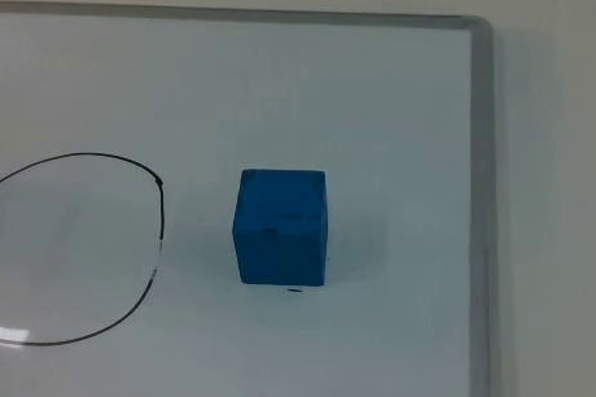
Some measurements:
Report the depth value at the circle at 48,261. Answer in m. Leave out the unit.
0.487
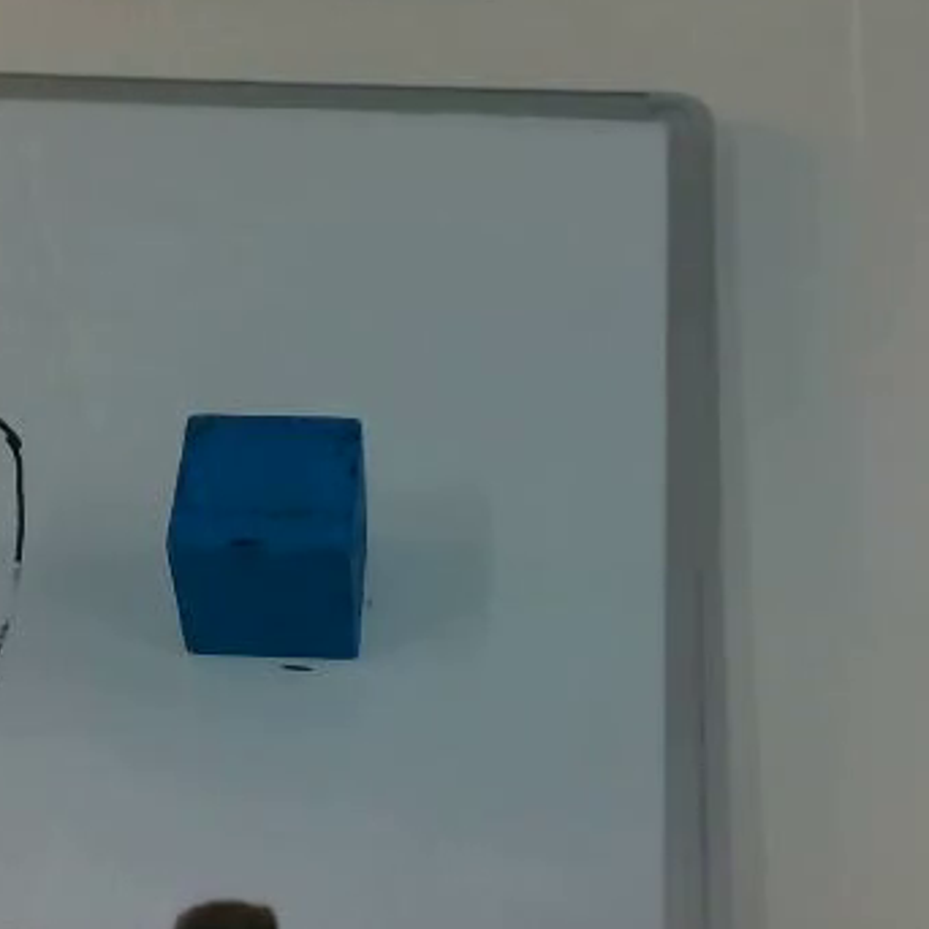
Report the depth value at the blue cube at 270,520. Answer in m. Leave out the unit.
0.428
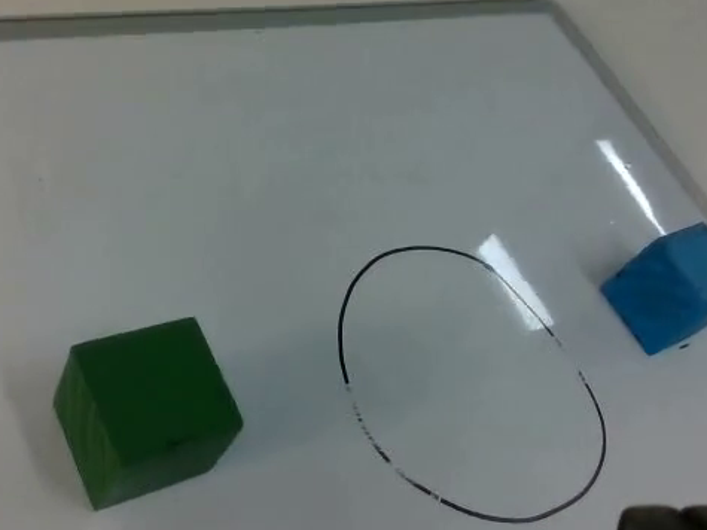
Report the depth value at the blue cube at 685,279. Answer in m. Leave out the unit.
0.495
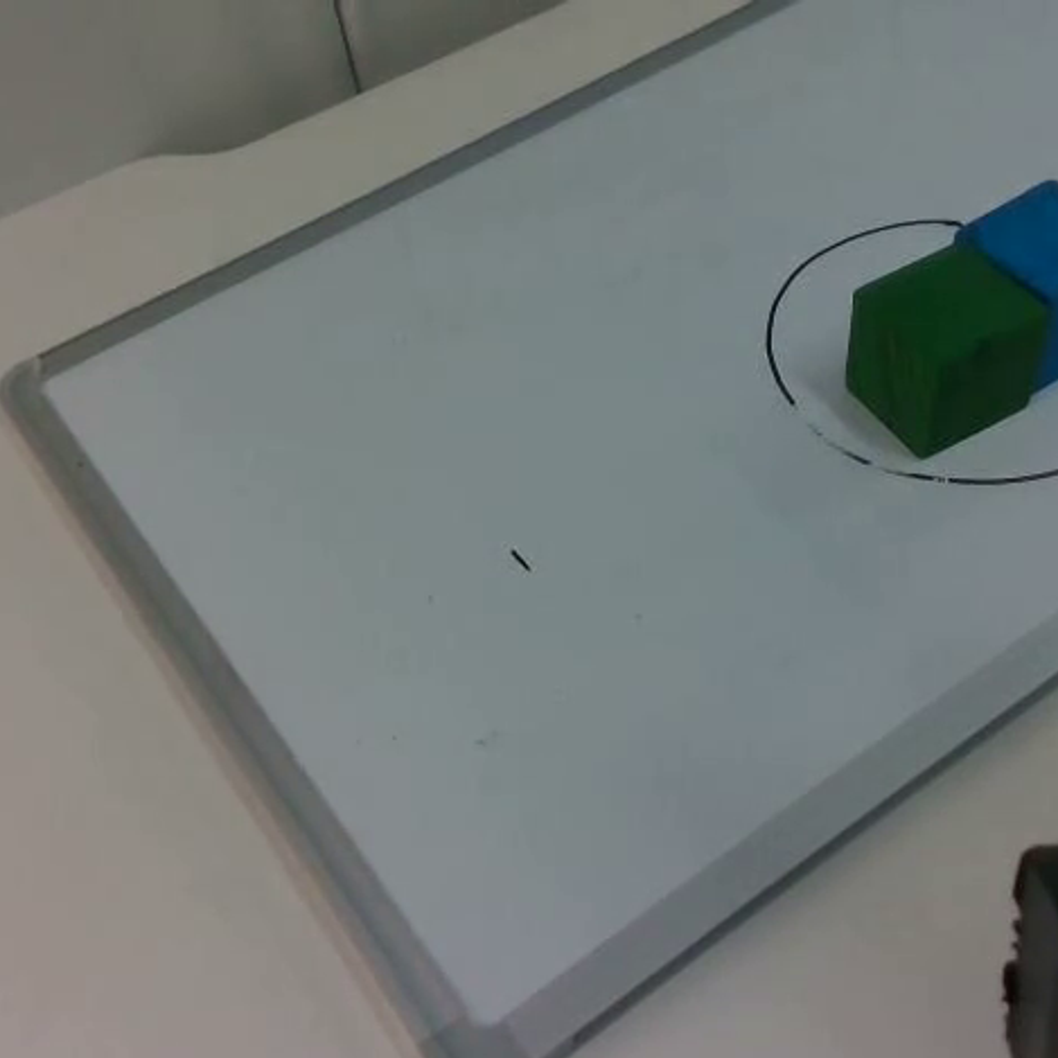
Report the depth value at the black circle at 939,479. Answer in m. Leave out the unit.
0.509
